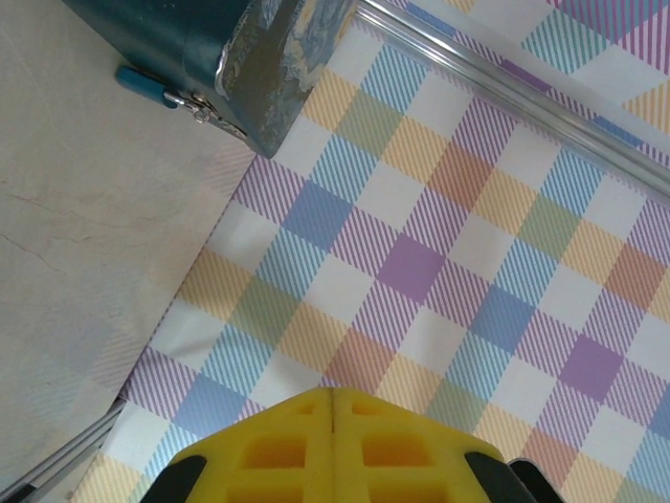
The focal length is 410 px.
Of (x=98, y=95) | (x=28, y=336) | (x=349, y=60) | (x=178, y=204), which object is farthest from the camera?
(x=349, y=60)

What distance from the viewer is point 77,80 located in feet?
0.613

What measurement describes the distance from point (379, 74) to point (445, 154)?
0.174 meters

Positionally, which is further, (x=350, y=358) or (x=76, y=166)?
(x=350, y=358)

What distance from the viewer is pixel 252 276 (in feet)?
2.167

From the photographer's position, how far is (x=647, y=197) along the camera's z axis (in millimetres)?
714

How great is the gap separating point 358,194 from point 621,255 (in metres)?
0.471

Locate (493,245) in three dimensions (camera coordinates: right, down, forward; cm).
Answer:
(27.8, -1.2, 69.2)

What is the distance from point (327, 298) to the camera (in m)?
0.669

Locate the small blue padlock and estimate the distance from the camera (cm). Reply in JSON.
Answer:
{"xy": [141, 82], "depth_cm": 21.1}

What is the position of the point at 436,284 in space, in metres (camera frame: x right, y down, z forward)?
(0.178, 0.053, 0.682)

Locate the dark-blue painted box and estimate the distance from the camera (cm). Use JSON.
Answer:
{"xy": [200, 37], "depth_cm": 13.6}

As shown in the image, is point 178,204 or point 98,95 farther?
point 178,204

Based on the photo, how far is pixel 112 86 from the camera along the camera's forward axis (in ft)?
0.696

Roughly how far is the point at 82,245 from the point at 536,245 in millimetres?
671

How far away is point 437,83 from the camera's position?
2.285ft

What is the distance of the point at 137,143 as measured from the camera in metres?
0.266

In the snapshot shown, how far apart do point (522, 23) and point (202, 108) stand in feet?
1.781

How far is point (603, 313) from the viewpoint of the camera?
27.52 inches
